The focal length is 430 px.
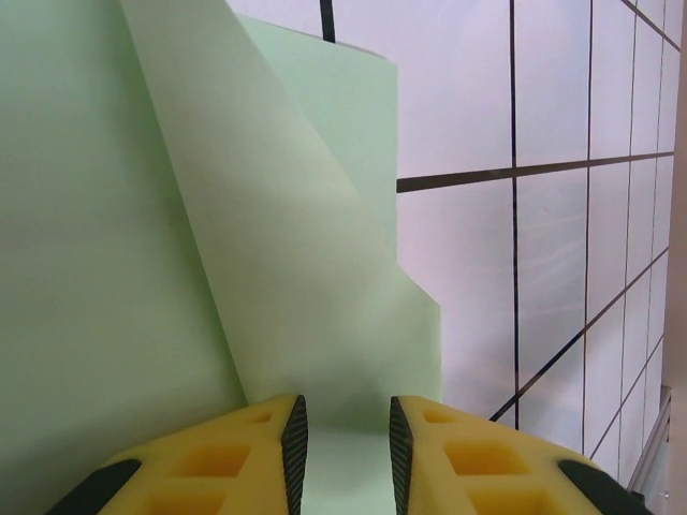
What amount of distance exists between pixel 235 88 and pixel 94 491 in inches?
2.74

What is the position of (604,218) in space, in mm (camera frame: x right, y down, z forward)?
(171, -27, 274)

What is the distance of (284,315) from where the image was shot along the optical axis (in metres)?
0.093

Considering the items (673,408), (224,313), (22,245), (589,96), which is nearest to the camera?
(22,245)

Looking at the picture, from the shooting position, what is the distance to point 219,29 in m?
0.077

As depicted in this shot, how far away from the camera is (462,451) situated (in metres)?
0.070

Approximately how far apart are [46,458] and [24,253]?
1.26 inches

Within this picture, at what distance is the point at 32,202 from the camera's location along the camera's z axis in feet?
0.202

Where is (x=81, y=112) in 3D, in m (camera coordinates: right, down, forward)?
(-0.040, -0.023, 0.065)

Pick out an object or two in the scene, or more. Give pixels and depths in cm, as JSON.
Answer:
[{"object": "flat creased paper", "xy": [161, 269], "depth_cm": 7.5}]

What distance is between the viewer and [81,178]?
0.065 meters

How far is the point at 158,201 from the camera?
0.074m

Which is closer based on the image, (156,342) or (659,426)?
(156,342)

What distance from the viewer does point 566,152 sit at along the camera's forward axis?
0.702ft

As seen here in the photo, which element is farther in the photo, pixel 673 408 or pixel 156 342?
pixel 673 408

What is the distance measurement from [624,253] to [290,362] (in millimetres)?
318

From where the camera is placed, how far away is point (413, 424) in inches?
2.95

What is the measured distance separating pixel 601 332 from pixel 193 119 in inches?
11.93
